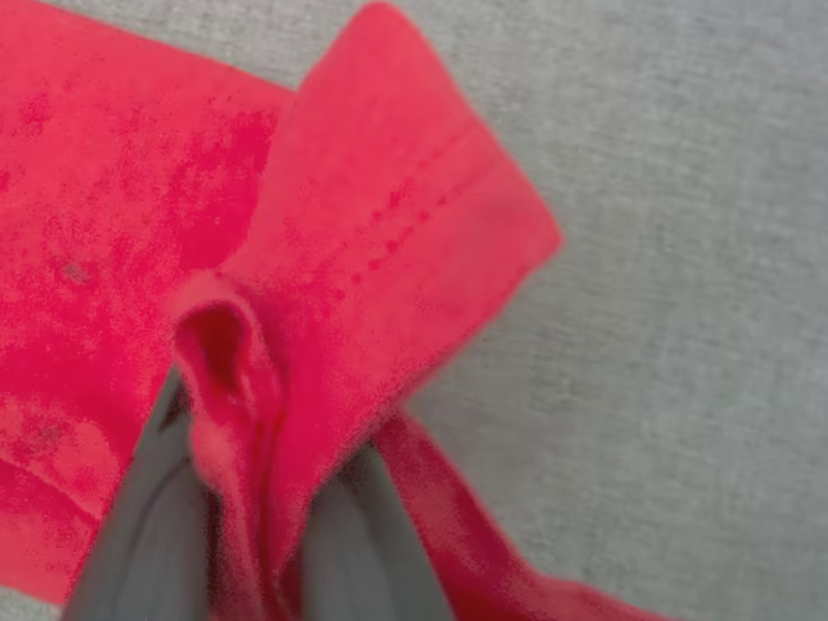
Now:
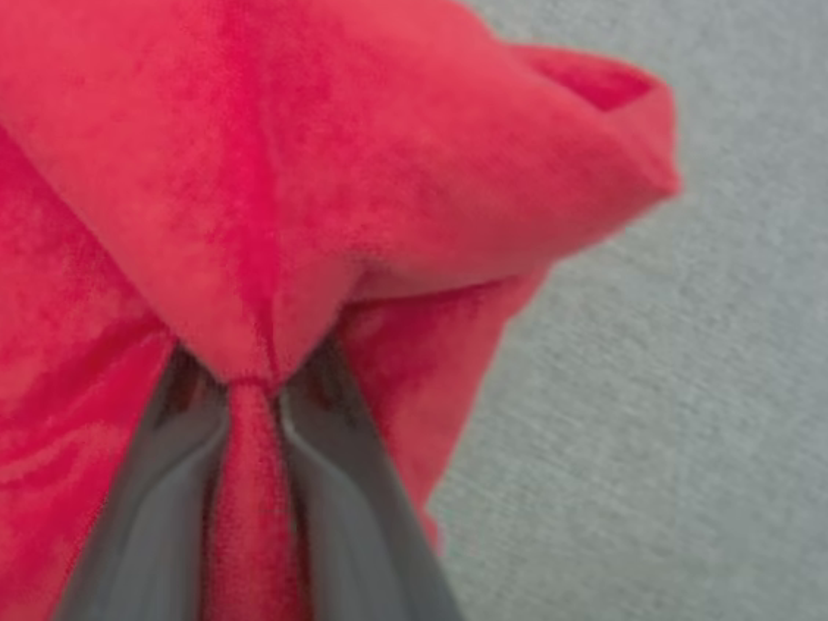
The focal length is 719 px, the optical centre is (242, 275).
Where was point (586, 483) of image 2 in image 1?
[735, 212]
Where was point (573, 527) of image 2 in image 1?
[726, 263]
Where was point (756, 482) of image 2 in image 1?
out of view
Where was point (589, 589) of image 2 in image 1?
[758, 326]
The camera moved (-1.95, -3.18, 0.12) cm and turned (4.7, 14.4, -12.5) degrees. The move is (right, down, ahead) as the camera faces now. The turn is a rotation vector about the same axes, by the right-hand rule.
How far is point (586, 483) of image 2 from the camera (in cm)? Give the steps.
In image 1: (735, 212)
Lens distortion: too large to triangulate
Depth ≈ 17.3 cm
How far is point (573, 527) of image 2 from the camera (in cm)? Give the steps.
In image 1: (726, 263)
Lens distortion: too large to triangulate
Depth ≈ 17.1 cm
